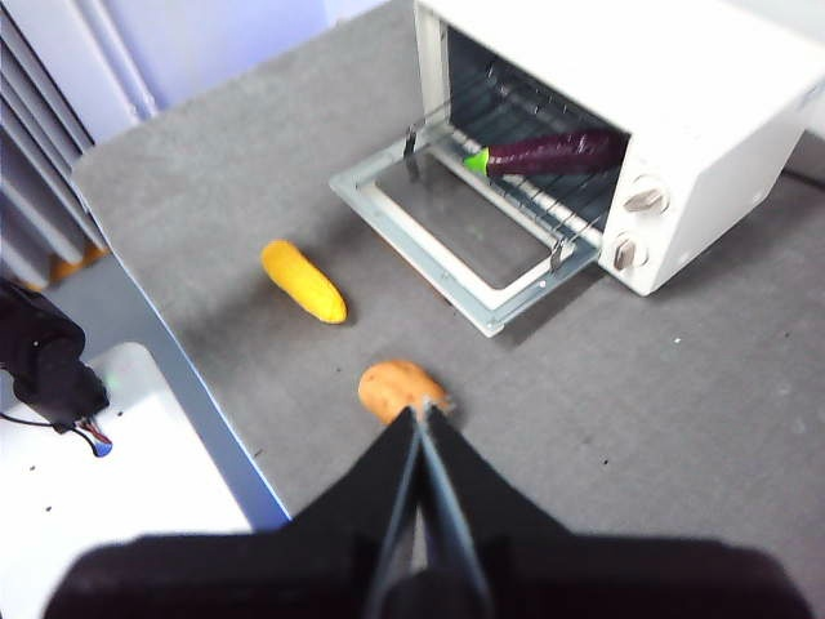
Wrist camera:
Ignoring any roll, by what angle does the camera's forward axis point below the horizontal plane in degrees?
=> 57°
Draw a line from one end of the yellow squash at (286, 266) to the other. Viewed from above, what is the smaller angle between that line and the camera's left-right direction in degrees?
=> 49°
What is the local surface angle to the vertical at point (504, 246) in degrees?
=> 89°
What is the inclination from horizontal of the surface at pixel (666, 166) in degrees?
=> 89°
